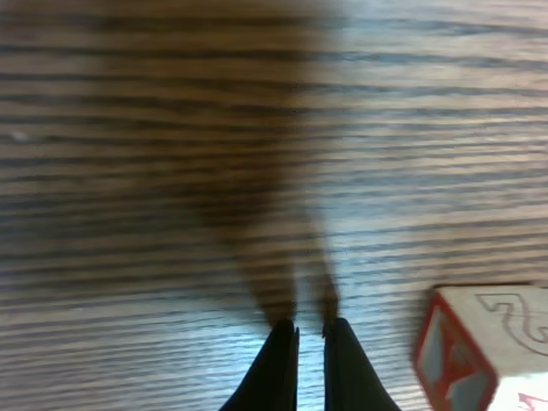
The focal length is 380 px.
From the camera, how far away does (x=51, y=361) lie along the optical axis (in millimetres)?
97

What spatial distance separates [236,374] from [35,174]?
2.71 inches

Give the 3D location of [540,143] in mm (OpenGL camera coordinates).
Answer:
(60, 14, -79)

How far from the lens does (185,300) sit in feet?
0.300

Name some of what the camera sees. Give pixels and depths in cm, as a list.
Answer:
- end block [514,343]: 7.7 cm

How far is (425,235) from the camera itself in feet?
0.289

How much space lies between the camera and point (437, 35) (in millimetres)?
68

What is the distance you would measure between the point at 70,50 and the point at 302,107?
41 millimetres

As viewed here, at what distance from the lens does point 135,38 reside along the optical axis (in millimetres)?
66

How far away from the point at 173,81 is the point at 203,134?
0.011 metres

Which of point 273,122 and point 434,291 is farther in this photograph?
point 434,291

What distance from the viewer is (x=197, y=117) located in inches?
2.86

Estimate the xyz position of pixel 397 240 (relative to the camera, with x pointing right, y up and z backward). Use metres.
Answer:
(0.030, -0.008, -0.088)

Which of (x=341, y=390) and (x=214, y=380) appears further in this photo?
(x=214, y=380)

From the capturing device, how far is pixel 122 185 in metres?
0.078

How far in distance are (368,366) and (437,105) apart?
0.053 metres

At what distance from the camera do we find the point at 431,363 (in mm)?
94
